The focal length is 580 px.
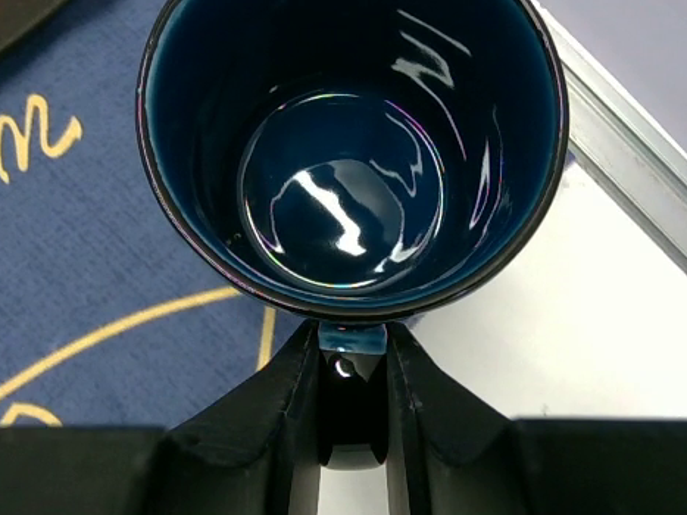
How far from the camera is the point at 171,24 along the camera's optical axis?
0.117m

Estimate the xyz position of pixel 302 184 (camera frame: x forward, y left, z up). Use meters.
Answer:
(0.166, 0.012, 0.021)

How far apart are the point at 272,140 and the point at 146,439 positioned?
13.8 centimetres

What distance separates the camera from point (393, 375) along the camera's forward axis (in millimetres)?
105

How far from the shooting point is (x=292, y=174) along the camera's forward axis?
16.6cm

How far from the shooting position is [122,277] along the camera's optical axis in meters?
0.211

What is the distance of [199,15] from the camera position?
4.87 inches

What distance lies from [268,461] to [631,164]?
249 millimetres

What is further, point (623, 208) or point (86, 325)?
point (623, 208)

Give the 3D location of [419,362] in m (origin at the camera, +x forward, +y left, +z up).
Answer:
(0.110, -0.014, -0.020)

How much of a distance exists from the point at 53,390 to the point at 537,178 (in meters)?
0.171

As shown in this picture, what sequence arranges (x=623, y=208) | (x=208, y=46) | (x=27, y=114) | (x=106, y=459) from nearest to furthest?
(x=106, y=459) → (x=208, y=46) → (x=27, y=114) → (x=623, y=208)

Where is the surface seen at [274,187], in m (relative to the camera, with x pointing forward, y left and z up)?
(0.165, 0.020, 0.020)

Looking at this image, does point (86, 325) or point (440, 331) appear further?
point (440, 331)

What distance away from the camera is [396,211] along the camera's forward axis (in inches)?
6.56

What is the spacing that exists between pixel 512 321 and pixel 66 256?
0.171 meters

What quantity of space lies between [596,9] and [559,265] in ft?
0.359

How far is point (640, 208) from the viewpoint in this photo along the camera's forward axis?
25.4cm

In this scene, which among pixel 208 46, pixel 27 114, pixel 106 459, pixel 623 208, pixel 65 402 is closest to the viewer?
pixel 106 459

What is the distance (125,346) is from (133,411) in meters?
0.023

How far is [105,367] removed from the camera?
0.667 feet

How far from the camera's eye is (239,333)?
213 mm
